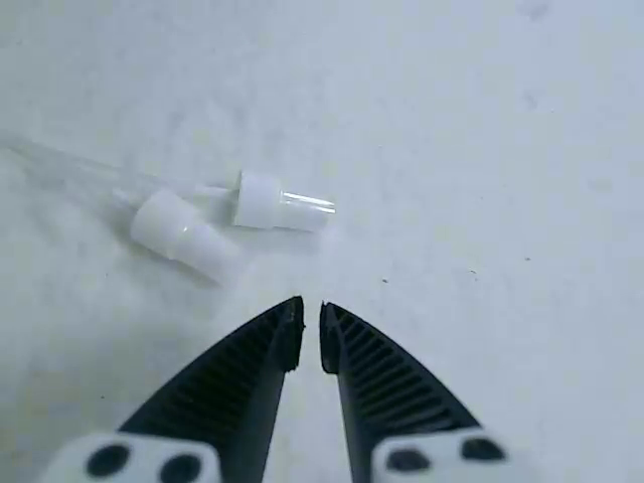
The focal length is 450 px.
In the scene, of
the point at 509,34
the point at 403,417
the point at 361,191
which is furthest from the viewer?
the point at 509,34

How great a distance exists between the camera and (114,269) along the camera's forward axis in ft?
0.631

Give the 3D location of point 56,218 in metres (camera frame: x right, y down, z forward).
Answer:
(-0.118, -0.010, 0.195)

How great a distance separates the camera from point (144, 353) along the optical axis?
0.181 m

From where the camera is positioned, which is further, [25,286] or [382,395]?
[25,286]

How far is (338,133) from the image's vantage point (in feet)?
0.830

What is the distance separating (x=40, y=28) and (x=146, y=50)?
5.2cm

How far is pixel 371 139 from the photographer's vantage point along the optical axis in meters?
0.258

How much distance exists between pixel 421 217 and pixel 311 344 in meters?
0.091

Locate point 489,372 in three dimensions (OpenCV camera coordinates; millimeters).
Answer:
(76, 63, 219)

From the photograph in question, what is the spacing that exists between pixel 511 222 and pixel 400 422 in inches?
7.76

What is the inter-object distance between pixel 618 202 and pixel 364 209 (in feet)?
0.574

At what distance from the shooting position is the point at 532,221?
0.264 m

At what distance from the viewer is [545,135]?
298 mm

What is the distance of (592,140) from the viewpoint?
0.309 metres

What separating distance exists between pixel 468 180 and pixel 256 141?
123 millimetres

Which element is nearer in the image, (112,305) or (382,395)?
(382,395)

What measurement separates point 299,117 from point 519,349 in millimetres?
168

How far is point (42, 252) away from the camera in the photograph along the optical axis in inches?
7.37

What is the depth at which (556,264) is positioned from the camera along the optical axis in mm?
259

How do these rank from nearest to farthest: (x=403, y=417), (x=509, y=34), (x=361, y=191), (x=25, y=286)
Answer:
(x=403, y=417), (x=25, y=286), (x=361, y=191), (x=509, y=34)

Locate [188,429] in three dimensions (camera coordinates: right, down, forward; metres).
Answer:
(-0.027, 0.035, 0.086)

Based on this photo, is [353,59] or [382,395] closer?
[382,395]
